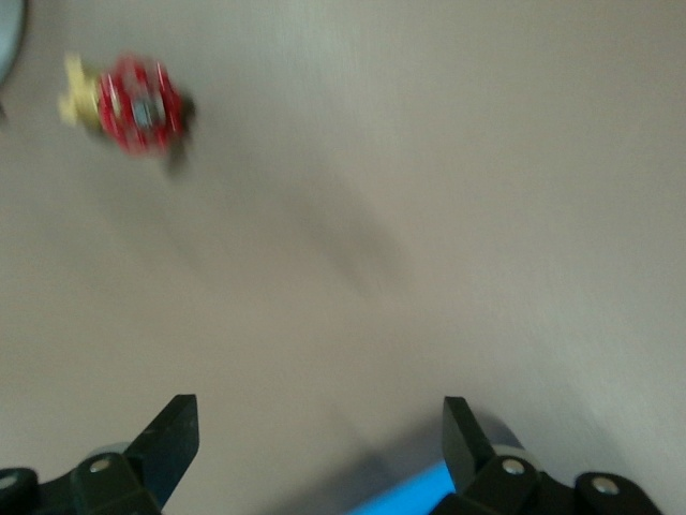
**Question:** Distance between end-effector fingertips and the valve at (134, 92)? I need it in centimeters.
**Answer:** approx. 19.7 cm

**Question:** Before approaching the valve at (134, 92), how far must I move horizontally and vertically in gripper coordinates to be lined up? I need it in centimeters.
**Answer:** left 10.6 cm; up 14.9 cm

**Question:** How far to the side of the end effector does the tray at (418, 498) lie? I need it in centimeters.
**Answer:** right 5.1 cm

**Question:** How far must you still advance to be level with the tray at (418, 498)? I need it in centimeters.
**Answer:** approx. 6.3 cm

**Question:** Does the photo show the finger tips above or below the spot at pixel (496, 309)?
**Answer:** below

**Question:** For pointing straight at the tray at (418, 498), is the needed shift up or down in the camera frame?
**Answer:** down

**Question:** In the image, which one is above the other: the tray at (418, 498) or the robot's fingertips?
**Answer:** the robot's fingertips

